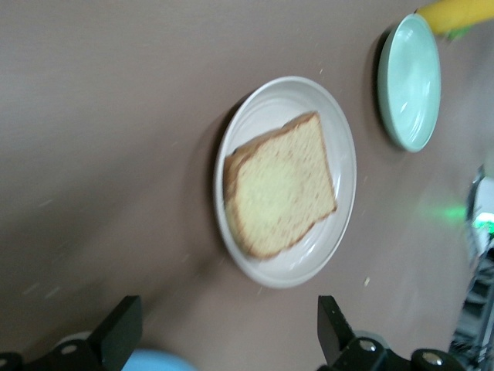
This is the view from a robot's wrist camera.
[request] Fingers closer to the blue plate at (143, 359) or the bread slice? Format: JSON
[reply] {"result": "blue plate"}
